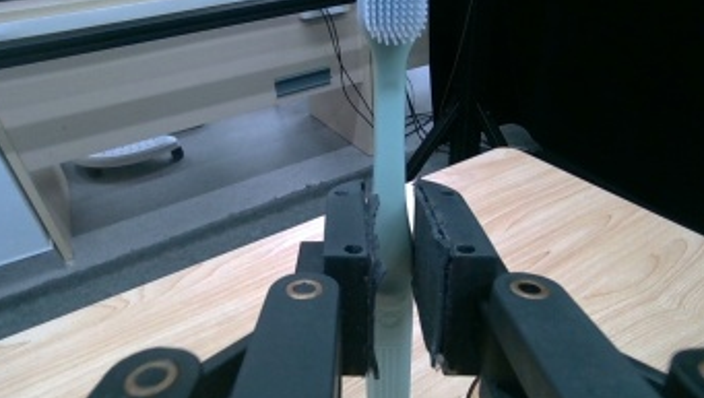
Prompt: At what distance from the camera does the toothbrush located at 389,153 appear in cm? Number only.
Response: 9.6

Prompt: Looking at this photo, is the spot at pixel 271,48 or the spot at pixel 335,176 farther from where the picture was taken?
Response: spot at pixel 335,176

Prompt: Tell me the distance between the camera and the spot at pixel 490,343. In cm, please. Number only.
Response: 7.7

Prompt: Tell me the distance from the viewpoint to the spot at pixel 665,275. In cm, please. Number only.
Response: 39.4

Prompt: What's the straight distance from the spot at pixel 624,324 over to the toothbrush located at 389,153 in cm? Number only.
Response: 35.0

Prompt: how far is the spot at pixel 21,153 from the spot at pixel 335,176 in real life
In cm, please. Number only.
Response: 104.7

Prompt: Please report the distance between the lens and the spot at pixel 21,153. In cm, please. Number only.
Response: 126.9

